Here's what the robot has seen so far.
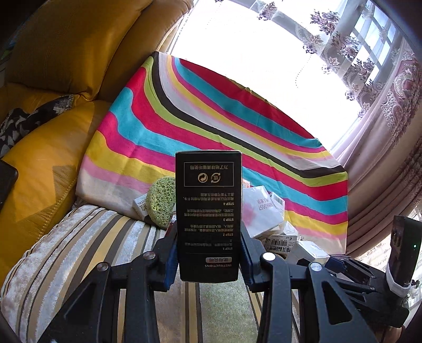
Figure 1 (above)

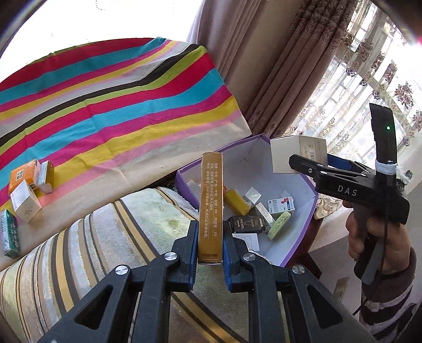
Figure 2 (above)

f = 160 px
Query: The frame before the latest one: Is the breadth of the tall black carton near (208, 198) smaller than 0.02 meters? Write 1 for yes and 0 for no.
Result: 0
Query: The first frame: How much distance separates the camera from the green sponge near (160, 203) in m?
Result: Maybe 0.21 meters.
